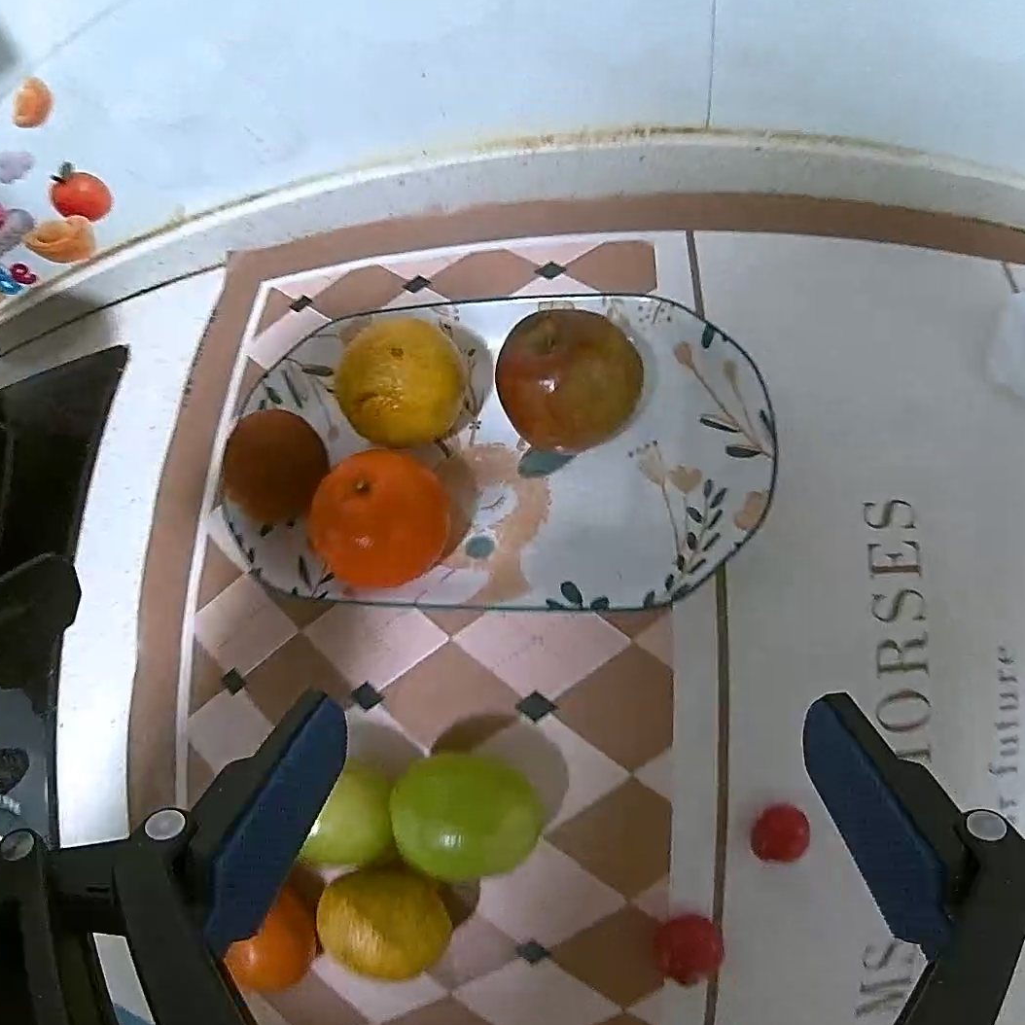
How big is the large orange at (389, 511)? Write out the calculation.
True span ≈ 6.0 cm
Edge pixels: (327, 563), (434, 474)
Span in the image = sqrt((434 - 327)^2 + (563 - 474)^2) = 139 px
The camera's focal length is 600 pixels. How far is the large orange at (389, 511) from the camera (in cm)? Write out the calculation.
Depth = focal length * true span / span in the image = 600 * 6.0 / 139 = 25.9 cm
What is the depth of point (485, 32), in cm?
23.6
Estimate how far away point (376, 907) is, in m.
0.198
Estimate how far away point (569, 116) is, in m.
0.298
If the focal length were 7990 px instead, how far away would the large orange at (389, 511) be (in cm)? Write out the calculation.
Depth = focal length * true span / span in the image = 7990 * 6.0 / 139 = 344.9 cm
